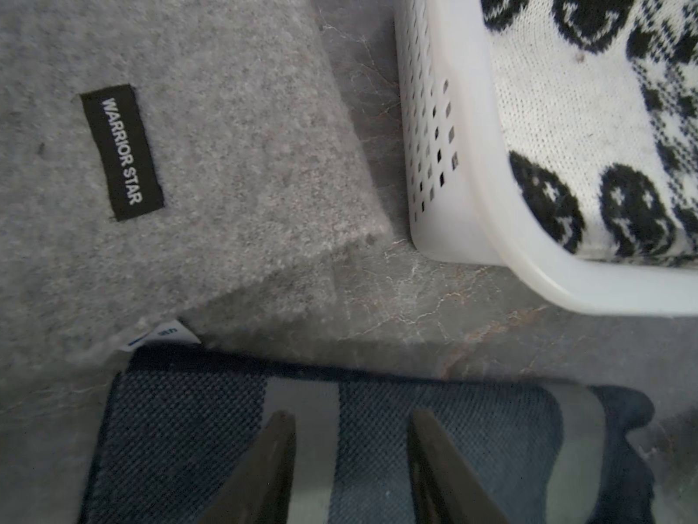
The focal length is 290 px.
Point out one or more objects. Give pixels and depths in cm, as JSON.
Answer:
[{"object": "blue scarf", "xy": [187, 444], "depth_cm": 11.2}, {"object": "gray scarf", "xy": [219, 190], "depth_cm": 11.1}, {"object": "black tag", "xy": [121, 152], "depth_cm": 10.7}, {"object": "basket", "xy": [436, 136], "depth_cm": 13.4}]

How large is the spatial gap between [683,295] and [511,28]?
17.7cm

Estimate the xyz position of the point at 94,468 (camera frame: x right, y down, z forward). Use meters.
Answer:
(-0.094, 0.071, 0.107)

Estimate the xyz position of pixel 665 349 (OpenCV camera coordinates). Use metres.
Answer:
(0.252, 0.065, 0.237)

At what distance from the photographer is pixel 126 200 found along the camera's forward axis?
0.10 meters

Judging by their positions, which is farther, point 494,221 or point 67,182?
point 67,182

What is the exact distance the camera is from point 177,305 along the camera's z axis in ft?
0.34

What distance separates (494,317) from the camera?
194 mm

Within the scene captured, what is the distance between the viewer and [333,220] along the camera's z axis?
11.4 centimetres

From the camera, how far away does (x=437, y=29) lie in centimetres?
8.5

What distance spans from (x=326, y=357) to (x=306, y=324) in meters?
0.02

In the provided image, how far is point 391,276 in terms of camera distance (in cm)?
17.7

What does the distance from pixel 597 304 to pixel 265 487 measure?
9.2cm

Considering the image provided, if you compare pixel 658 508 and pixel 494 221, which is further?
pixel 658 508

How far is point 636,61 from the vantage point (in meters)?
0.21

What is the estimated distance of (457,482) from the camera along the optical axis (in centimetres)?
6.5

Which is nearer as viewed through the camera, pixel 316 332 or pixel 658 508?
pixel 316 332

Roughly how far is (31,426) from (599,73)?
35.7 centimetres
